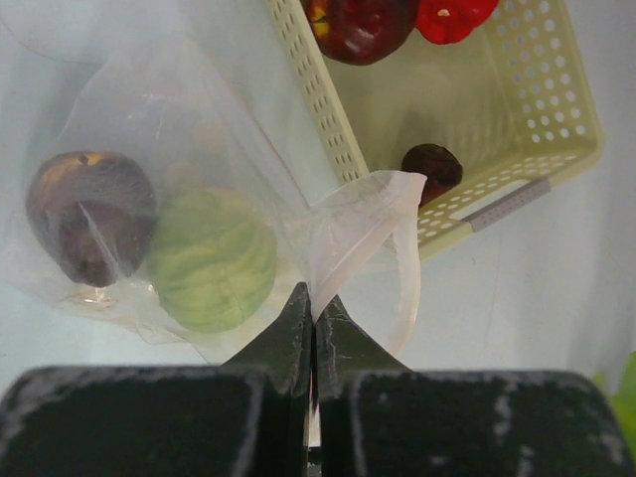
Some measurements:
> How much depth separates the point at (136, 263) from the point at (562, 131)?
Something like 5.2 cm.
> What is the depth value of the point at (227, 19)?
Around 33.4 cm.
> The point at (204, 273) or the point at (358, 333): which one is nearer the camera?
The point at (358, 333) is nearer the lens.
